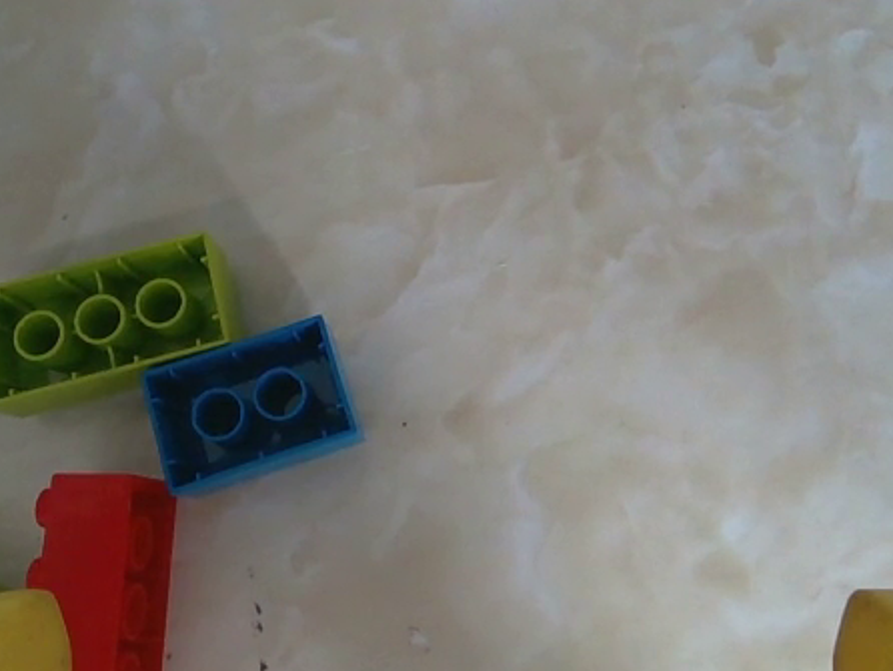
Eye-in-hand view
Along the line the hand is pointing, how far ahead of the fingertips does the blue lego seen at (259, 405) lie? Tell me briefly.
The blue lego seen at (259, 405) is 3.9 inches ahead.
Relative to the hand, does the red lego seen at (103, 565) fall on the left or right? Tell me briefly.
I'm going with left.
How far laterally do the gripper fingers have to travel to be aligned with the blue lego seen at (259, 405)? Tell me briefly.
My estimate is 1.9 inches left.
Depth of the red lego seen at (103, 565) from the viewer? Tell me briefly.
The depth is 7.0 inches.
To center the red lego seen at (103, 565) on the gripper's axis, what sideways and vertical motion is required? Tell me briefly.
Move the gripper 3.1 inches left and 2.0 inches down.
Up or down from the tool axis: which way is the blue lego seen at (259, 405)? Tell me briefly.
It's down in the gripper's frame.
